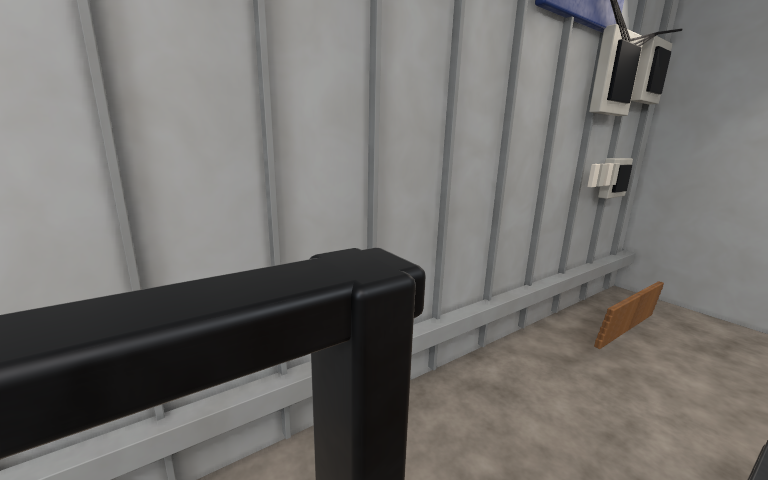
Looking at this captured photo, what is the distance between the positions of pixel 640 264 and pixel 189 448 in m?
4.76

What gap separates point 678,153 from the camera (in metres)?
3.71

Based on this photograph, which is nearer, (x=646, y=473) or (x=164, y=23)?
(x=164, y=23)

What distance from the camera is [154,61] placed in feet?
4.20

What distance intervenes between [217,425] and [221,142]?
1287 mm

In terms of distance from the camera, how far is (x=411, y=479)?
181.5 cm

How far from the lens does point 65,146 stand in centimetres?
119.8

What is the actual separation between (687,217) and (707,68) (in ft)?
4.88

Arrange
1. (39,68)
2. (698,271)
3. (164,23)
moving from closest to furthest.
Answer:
(39,68), (164,23), (698,271)

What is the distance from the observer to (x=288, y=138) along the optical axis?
1626 mm

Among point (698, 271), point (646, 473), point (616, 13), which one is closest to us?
point (646, 473)

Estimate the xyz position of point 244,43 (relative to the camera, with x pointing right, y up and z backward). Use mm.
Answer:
(-576, 811, -1430)

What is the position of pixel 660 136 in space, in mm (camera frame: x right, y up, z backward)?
(3042, 1139, -3812)

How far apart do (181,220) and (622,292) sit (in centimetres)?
470.5

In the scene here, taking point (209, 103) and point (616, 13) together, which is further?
point (616, 13)

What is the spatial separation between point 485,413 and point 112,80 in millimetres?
2574

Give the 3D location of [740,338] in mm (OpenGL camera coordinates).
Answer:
(3350, -926, -3257)

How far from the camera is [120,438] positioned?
1.44 meters

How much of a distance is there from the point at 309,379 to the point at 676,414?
2.42 m

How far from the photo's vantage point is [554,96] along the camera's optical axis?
2697 mm

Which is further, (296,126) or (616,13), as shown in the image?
(616,13)

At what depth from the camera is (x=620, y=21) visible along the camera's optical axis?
2724mm

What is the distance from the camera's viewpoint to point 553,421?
2220mm
